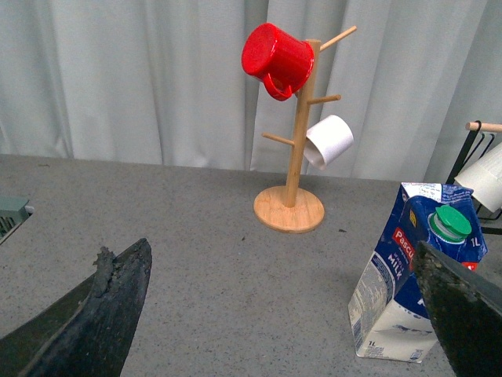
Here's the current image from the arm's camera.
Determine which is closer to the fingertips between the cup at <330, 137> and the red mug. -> the red mug
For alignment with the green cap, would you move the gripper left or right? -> right
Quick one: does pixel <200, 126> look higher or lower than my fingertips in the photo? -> higher
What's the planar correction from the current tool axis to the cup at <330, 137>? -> right by 4.7 inches / down by 4.1 inches
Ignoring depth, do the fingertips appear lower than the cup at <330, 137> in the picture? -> yes
